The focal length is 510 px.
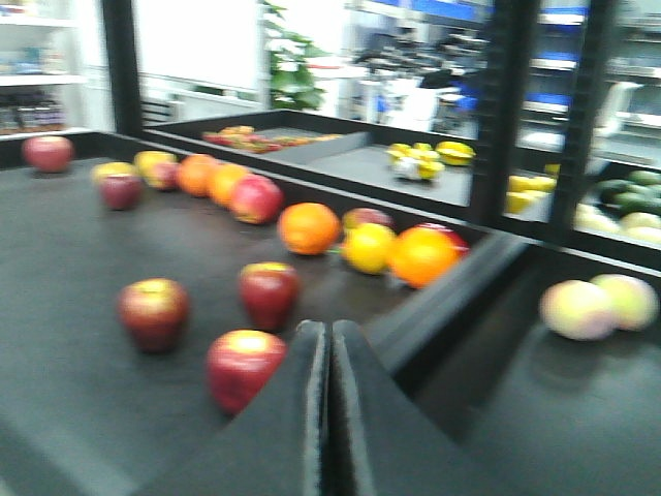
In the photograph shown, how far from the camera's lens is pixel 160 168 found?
3.845 ft

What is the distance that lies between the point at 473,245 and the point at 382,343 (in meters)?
0.42

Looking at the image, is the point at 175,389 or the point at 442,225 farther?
the point at 442,225

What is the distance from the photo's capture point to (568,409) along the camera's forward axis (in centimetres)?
54.7

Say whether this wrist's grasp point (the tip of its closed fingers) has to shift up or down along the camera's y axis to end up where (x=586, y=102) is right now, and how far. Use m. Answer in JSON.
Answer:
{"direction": "up", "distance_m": 0.222}

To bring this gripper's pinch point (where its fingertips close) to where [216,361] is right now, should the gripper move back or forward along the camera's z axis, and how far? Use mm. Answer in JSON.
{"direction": "forward", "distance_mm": 355}

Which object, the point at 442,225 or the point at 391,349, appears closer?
the point at 391,349

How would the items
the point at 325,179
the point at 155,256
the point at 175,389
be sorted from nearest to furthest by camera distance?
the point at 175,389
the point at 155,256
the point at 325,179

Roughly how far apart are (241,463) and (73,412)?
1.664 ft

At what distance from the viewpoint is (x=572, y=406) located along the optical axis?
55.3 centimetres

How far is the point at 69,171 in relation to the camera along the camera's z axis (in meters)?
1.30

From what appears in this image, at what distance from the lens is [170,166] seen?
1.18 m

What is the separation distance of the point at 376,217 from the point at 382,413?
82.8 cm

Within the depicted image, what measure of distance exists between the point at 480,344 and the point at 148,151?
0.94 meters

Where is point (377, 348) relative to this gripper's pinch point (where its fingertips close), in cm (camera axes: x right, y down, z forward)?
(5.0, 8.4, 38.6)

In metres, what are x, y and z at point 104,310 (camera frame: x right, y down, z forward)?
(-0.291, 0.101, 0.674)

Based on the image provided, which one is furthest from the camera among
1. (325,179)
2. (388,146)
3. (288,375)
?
(388,146)

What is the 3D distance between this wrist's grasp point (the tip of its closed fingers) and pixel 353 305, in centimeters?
61.6

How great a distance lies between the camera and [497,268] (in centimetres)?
71.9

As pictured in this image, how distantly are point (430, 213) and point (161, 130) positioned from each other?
1.01 metres

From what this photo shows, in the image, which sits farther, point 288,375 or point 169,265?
point 169,265

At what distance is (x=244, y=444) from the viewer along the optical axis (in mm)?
69

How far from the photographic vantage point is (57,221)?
967mm

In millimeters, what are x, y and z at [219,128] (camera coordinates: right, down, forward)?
(-382, -372, 1814)

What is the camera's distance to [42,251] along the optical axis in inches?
32.87

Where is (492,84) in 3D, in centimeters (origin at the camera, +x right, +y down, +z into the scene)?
(26.4, -23.9, 82.1)

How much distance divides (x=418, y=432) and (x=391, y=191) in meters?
1.01
